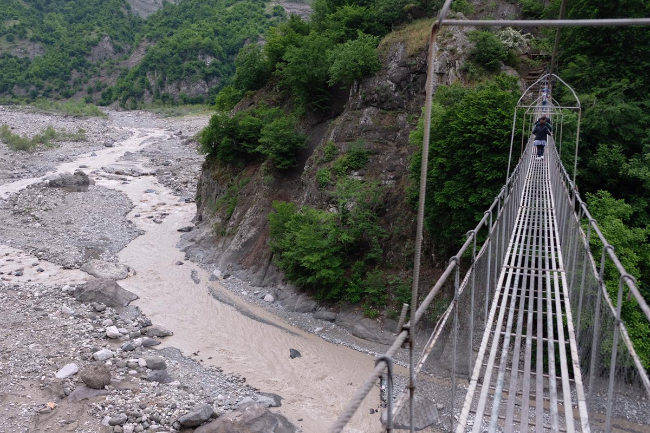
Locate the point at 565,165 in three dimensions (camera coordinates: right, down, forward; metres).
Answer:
(6.16, -1.30, 12.16)

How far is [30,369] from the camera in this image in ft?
37.3

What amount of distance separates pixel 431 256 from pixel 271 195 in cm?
893

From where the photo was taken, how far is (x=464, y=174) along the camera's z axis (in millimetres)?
12891

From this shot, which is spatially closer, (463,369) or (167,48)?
(463,369)

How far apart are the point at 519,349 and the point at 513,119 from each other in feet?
29.4

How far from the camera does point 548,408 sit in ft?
29.3

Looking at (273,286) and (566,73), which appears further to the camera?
(273,286)

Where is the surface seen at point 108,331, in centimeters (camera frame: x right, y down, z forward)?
(-623, 331, 1367)

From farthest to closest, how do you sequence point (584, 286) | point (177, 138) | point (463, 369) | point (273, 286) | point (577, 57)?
1. point (177, 138)
2. point (273, 286)
3. point (577, 57)
4. point (463, 369)
5. point (584, 286)

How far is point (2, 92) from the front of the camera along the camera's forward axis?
79312 millimetres

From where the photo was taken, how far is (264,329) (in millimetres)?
15102

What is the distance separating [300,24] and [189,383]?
20949mm

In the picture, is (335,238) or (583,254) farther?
(335,238)

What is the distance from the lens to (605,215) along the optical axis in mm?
11219

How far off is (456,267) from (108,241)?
2230 cm

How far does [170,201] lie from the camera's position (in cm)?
3141

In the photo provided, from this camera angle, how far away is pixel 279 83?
81.4 ft

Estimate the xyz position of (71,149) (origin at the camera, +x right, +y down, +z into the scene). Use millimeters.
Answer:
(-24239, -6389, 45438)

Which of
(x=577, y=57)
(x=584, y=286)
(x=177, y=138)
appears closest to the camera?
(x=584, y=286)

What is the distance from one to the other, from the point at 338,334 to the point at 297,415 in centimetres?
389

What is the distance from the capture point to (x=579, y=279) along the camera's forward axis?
249 inches

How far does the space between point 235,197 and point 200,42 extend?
61.8 metres
